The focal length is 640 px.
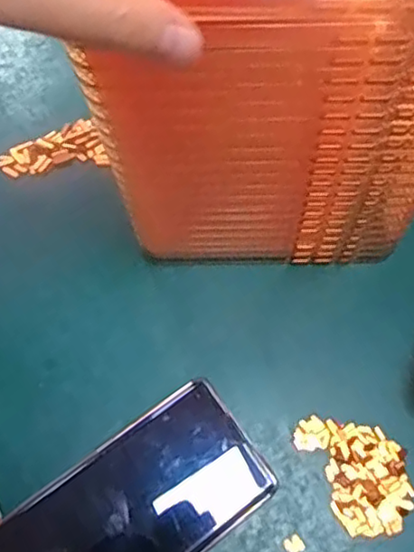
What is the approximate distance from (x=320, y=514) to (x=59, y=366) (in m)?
0.169

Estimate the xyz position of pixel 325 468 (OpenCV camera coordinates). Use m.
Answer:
(0.067, 0.106, 0.370)

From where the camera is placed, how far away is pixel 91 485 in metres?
0.359

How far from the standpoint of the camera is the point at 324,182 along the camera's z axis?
30.6 centimetres

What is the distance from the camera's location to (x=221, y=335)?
0.397m

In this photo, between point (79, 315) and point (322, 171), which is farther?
point (79, 315)

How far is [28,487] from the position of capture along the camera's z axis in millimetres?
359

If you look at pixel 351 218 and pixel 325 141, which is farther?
pixel 351 218

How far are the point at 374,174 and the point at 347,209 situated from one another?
3.9 centimetres

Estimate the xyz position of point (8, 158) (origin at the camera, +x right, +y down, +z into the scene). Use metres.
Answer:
(-0.132, -0.079, 0.424)

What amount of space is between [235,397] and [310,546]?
86 mm

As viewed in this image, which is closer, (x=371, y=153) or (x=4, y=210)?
(x=371, y=153)

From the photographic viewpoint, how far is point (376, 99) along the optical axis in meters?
0.241

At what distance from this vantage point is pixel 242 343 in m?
0.401

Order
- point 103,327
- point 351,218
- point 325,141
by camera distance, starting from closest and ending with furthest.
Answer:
point 325,141 < point 351,218 < point 103,327

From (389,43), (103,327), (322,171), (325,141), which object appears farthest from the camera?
(103,327)

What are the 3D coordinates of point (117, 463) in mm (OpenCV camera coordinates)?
(-48, 100, 363)

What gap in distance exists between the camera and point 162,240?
39.0 cm

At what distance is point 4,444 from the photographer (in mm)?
369

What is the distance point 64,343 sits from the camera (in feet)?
1.287

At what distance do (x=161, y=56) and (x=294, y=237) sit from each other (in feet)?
0.641

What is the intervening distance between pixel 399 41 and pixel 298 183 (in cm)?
10.9

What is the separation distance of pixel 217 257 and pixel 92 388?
0.346 ft
